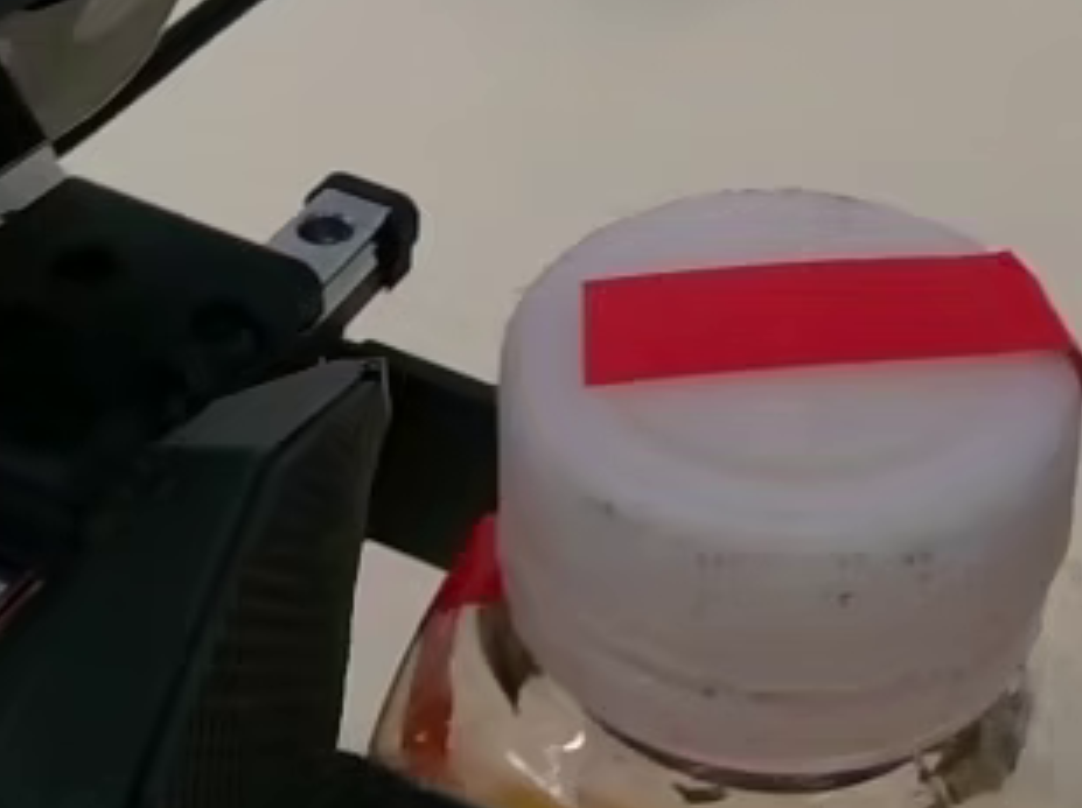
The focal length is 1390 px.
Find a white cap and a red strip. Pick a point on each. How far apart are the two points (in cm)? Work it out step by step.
White cap: at (786, 571), depth: about 9.0 cm
Red strip: at (698, 323), depth: about 10.3 cm
Difference across the image: about 1.6 cm
Depth difference = 10.3 - 9.0 = 1.3 cm
Distance = sqrt(difference across the image^2 + depth difference^2) = sqrt(1.6^2 + 1.3^2) = 2.1 cm
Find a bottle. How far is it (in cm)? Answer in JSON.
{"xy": [761, 648], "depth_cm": 9.4}
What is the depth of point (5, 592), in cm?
11.4
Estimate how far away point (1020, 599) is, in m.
0.098
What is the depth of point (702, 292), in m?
0.107
